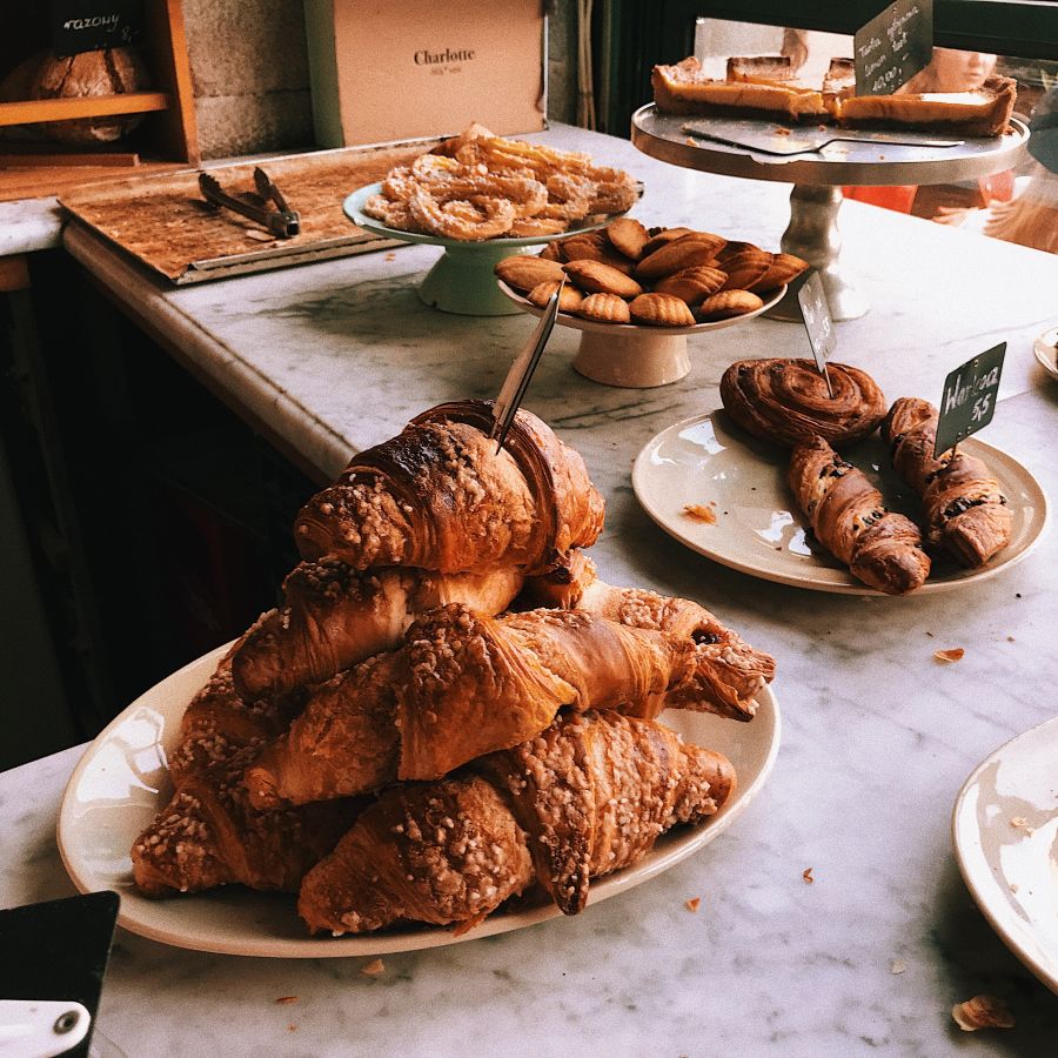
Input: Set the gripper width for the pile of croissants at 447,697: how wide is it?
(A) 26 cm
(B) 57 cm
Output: A
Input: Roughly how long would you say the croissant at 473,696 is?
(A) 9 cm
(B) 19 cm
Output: B
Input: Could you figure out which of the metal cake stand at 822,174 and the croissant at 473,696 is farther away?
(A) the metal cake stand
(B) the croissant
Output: A
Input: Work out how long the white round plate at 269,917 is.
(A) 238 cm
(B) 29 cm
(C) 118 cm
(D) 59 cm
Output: B
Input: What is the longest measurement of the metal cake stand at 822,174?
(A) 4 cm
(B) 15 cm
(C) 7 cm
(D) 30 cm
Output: D
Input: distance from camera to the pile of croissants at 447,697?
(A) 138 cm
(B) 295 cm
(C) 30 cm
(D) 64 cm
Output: D
